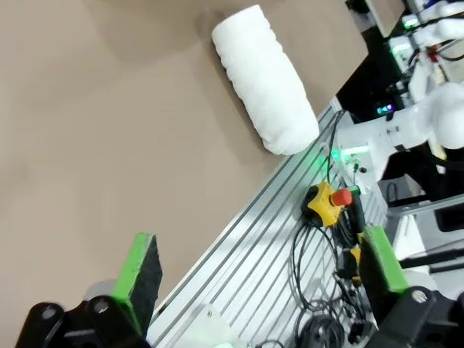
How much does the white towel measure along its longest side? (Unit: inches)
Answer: 8.3
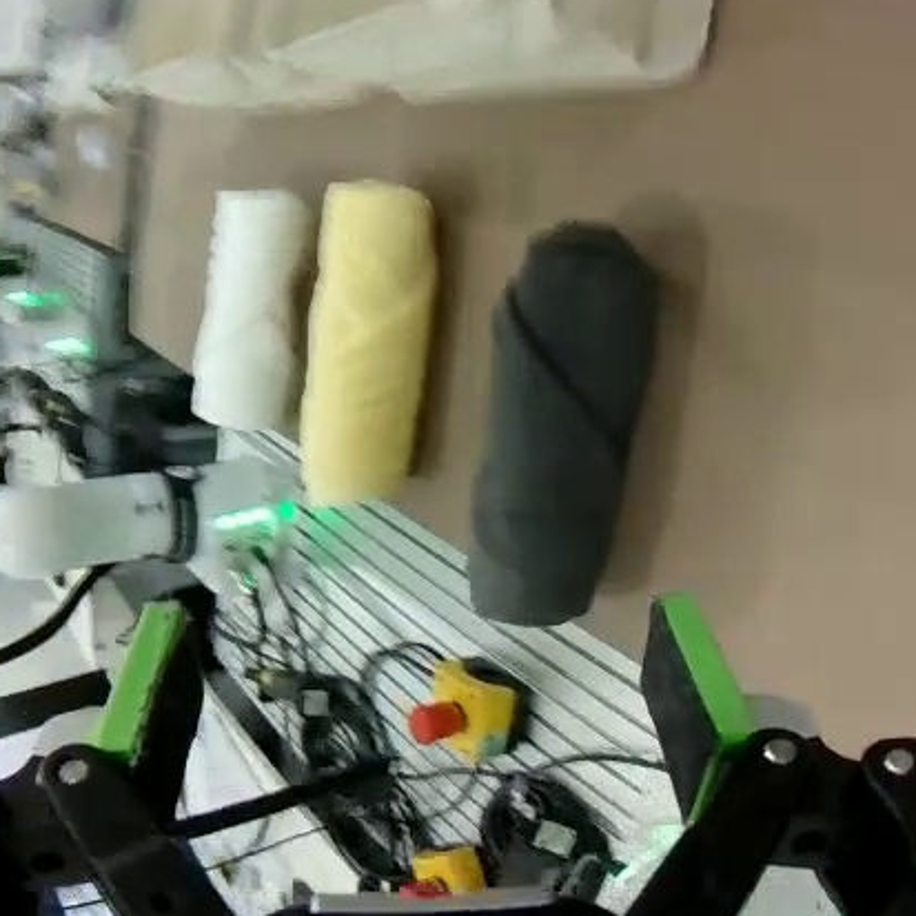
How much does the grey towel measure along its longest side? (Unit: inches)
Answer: 8.3
